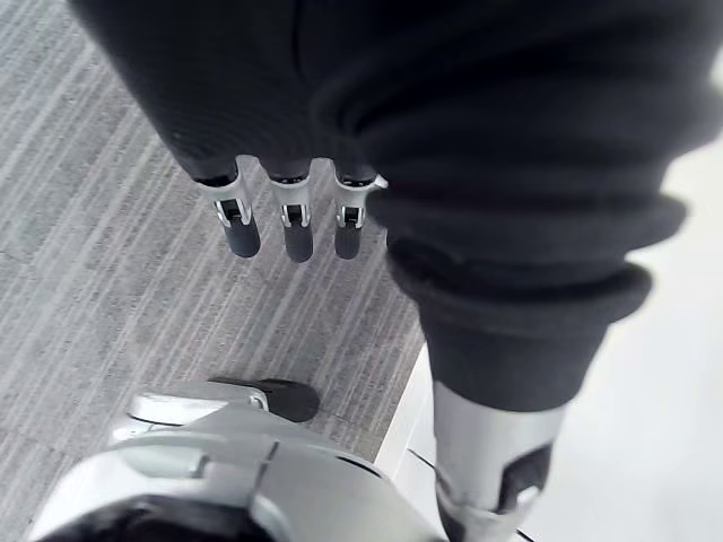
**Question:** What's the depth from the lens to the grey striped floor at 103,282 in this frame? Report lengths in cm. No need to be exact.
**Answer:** 51 cm.

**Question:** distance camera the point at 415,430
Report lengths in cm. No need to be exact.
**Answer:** 52 cm.

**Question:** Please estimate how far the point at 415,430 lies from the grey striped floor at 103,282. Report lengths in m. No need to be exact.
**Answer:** 0.52 m.

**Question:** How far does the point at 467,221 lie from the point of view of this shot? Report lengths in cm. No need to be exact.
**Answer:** 6 cm.

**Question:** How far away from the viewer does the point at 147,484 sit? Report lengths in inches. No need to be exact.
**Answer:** 5 in.

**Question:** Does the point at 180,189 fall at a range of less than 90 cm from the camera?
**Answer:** Yes.

